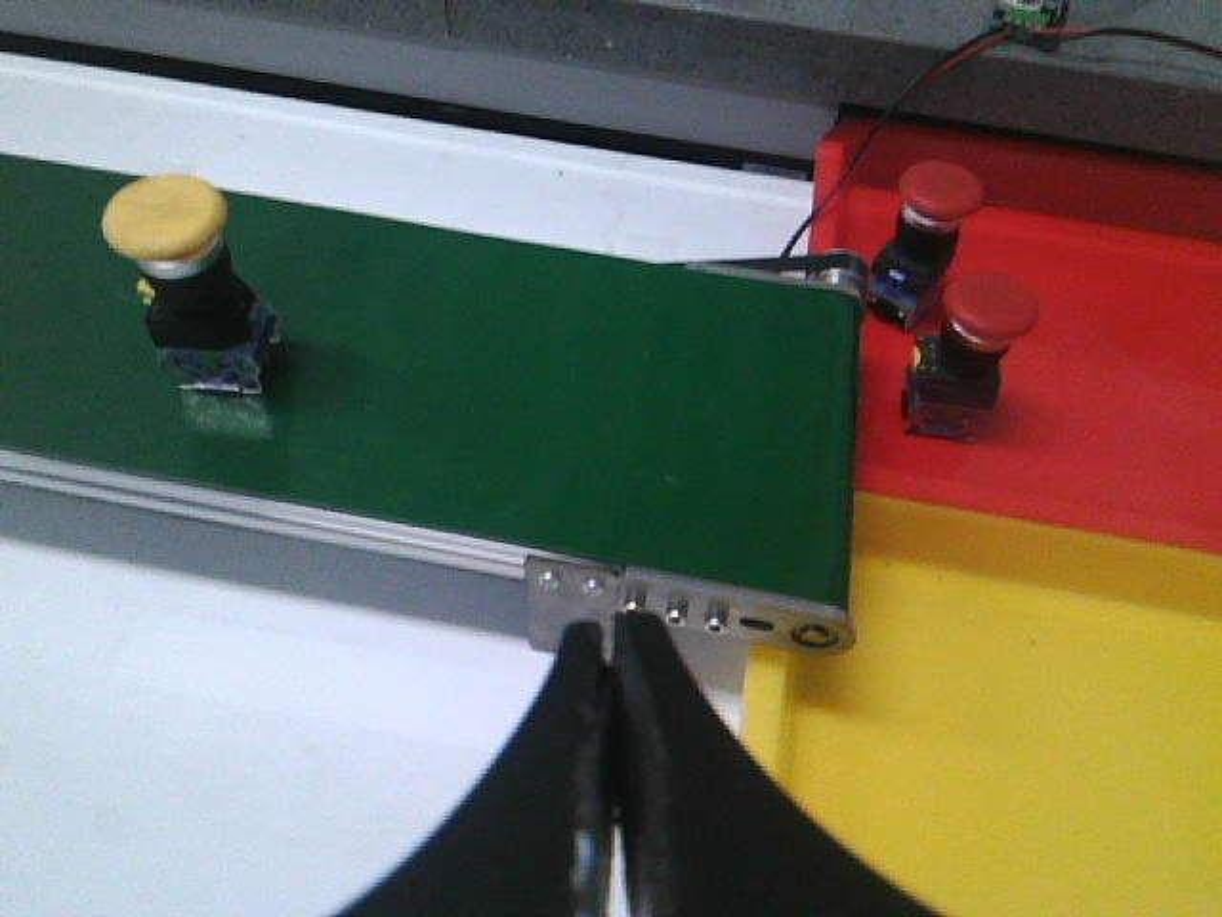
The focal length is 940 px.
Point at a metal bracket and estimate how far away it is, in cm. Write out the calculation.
Location: (569, 591)
Endpoints: (529, 603), (833, 605)
Size in pixels = √((833 − 529)² + (605 − 603)²) = 304 px
Physical size ≈ 10.8 cm
Depth = focal length × physical size ÷ size in pixels = 940 × 10.8 ÷ 304 = 33.4 cm
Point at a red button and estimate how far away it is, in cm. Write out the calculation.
Location: (944, 191)
Endpoints: (900, 191), (982, 191)
Size in pixels = 982 − 900 = 82 px
Physical size ≈ 3.6 cm
Depth = focal length × physical size ÷ size in pixels = 940 × 3.6 ÷ 82 = 41.3 cm
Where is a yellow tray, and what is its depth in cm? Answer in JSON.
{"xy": [1012, 746], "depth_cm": 35.6}
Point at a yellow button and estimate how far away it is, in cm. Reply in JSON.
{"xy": [163, 218], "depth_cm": 30.5}
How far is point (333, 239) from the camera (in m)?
0.409
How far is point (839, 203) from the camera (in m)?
0.507
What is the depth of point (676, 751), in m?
0.082
